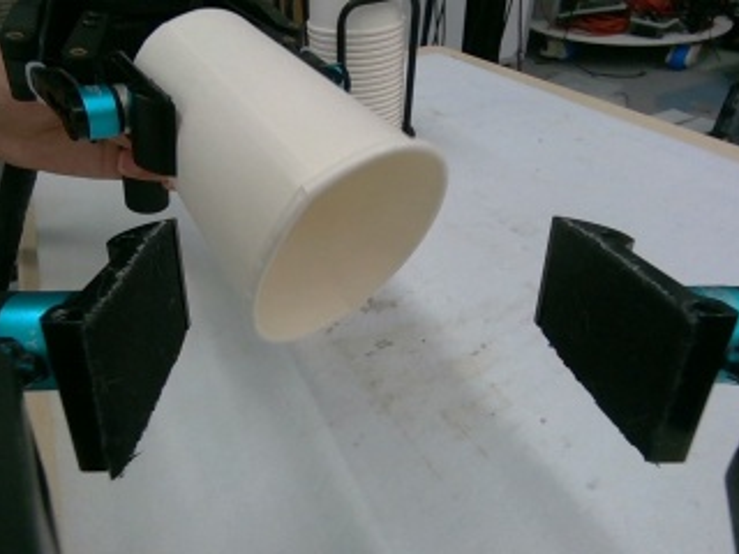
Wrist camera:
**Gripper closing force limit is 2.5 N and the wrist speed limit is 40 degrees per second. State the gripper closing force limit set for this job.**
The gripper closing force limit is 2.5 N.

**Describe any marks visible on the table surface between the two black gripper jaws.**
The pale surface has scattered brownish smudges and specks.

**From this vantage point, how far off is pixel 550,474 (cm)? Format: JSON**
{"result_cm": 21.0}

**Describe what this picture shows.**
A white paper cup is held on its side by a black and teal gripper above a pale, stained tabletop, with a stack of cups behind it and two black gripper jaws in the foreground.

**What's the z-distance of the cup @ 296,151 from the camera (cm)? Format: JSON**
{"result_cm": 11.4}

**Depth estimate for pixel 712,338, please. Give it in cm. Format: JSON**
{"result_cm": 7.3}

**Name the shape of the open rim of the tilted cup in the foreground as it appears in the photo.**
Oval

